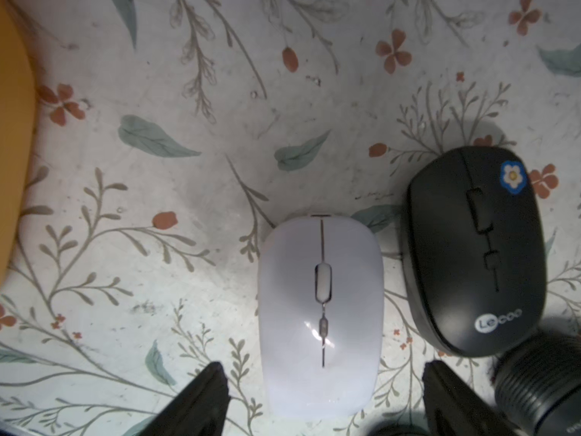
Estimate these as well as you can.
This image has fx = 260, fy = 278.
[request] Which one, up or down in the camera frame, makes the tool point straight at the black mouse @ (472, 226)?
[reply] up
[request] Guess how far the black mouse is from the lens.
[reply] 4.2 inches
[request] The black mouse, left or right of the fingertips, and how much?
[reply] right: 2.4 inches
